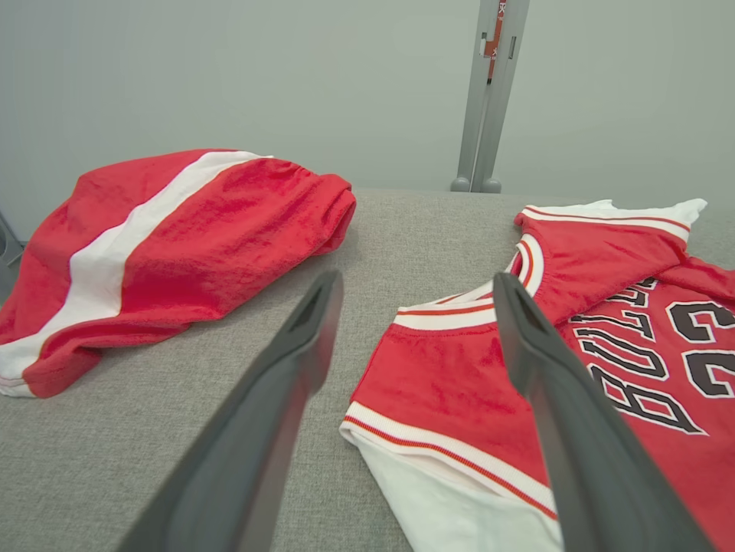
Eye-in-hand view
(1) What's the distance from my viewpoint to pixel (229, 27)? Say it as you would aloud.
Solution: Sixty-two centimetres.
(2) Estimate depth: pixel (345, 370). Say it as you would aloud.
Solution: Twenty-five centimetres.
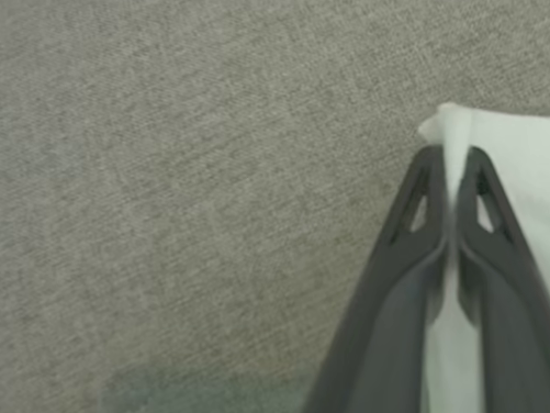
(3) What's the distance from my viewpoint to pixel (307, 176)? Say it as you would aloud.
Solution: Thirteen centimetres.
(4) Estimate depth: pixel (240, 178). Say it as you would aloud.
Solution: Fourteen centimetres.
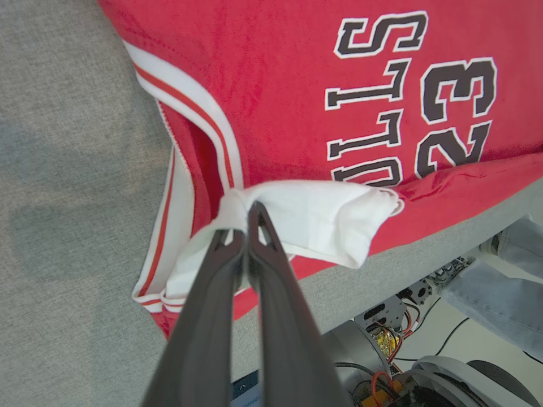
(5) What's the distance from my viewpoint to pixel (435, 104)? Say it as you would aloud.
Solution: Twenty-two centimetres.
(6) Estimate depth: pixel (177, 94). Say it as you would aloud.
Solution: Twelve centimetres.
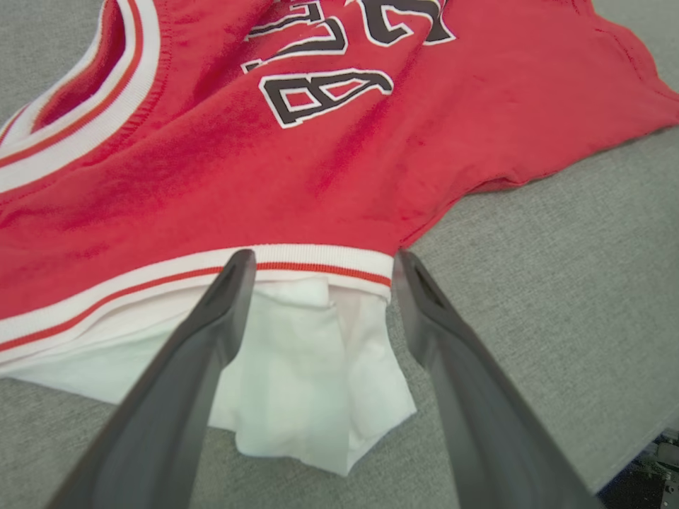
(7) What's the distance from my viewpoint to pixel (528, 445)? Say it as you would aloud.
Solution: Six centimetres.
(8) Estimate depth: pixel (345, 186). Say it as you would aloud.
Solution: Sixteen centimetres.
